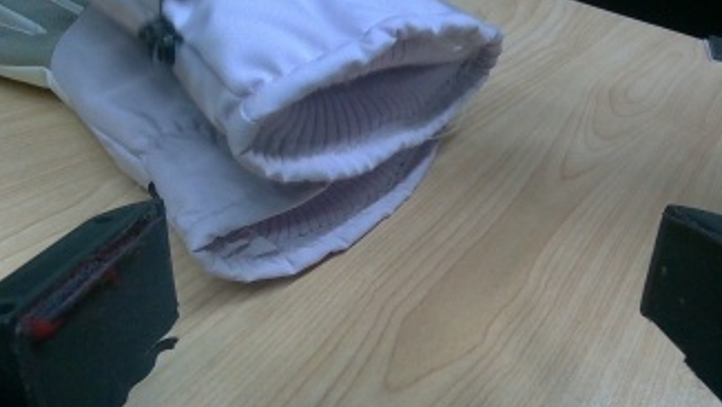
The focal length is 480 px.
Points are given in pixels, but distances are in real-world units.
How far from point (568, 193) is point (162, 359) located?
16.6 centimetres

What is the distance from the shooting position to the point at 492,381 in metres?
0.135

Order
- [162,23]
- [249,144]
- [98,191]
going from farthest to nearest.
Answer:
[98,191] > [162,23] > [249,144]

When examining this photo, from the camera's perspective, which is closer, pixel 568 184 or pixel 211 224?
pixel 211 224

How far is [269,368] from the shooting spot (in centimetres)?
13.3

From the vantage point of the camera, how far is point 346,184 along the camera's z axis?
0.563 ft

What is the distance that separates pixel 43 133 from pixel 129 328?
6.77 inches

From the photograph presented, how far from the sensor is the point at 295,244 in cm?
15.8

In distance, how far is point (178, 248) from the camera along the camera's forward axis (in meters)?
0.162

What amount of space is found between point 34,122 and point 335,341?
0.552ft

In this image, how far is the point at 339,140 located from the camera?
0.509ft

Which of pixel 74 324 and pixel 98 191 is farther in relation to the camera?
pixel 98 191

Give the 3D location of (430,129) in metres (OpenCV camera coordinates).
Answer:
(0.027, -0.029, 0.188)

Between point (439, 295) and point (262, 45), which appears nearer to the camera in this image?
point (262, 45)

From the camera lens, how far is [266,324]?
0.143 meters

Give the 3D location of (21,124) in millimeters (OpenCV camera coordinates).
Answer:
(-146, -34, 206)

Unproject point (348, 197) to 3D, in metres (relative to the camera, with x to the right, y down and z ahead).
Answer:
(-0.004, -0.002, 0.172)

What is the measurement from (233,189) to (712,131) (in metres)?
0.249

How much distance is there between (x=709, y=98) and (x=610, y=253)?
17.2 cm

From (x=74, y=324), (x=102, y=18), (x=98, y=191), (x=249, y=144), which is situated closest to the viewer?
(x=74, y=324)

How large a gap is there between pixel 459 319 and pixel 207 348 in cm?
7.6

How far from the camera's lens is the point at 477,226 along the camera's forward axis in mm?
183

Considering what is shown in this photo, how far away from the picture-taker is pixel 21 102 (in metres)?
0.218
